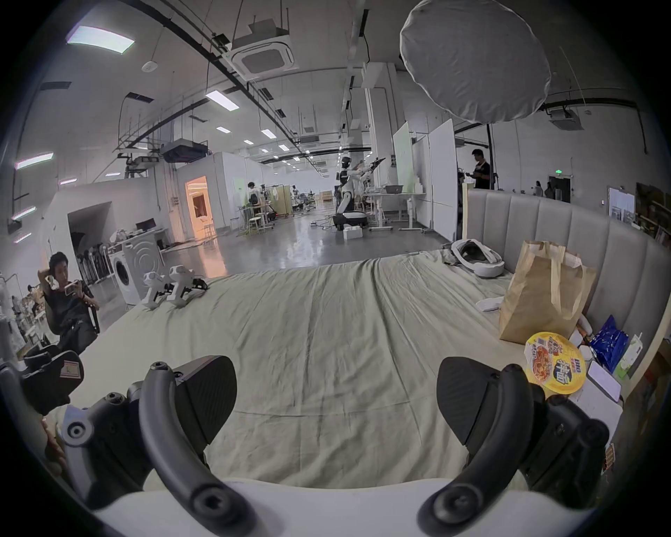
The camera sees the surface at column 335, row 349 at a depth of 0.465m.
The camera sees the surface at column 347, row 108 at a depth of 5.388m.
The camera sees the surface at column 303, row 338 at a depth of 0.514m.
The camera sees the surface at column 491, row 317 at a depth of 0.463m.
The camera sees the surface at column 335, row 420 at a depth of 0.289m.
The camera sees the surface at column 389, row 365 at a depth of 0.397m.
